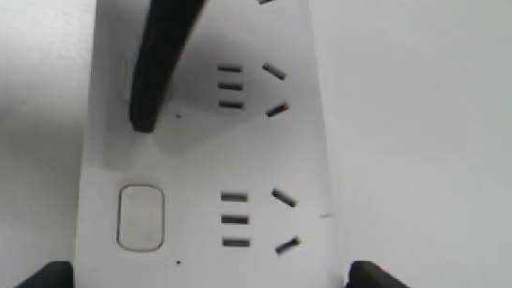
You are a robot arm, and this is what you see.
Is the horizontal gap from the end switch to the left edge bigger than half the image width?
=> no
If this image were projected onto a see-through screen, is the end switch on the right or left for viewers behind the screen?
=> right
